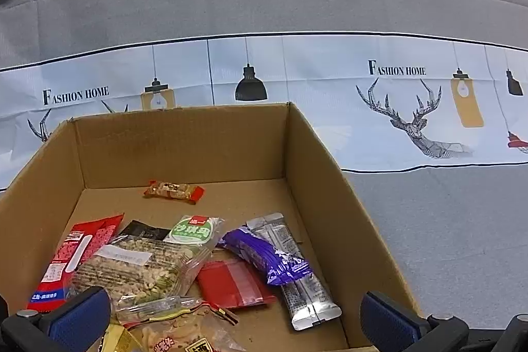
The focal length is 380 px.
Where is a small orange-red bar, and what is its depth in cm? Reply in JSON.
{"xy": [173, 190], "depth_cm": 45.9}
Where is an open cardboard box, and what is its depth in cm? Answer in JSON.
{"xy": [347, 211], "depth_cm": 27.9}
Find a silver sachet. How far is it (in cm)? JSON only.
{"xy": [310, 303], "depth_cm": 29.7}
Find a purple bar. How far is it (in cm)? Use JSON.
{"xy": [265, 255], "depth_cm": 31.4}
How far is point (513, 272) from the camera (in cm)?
35.9
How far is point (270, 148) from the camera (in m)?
0.480
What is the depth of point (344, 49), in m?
0.677
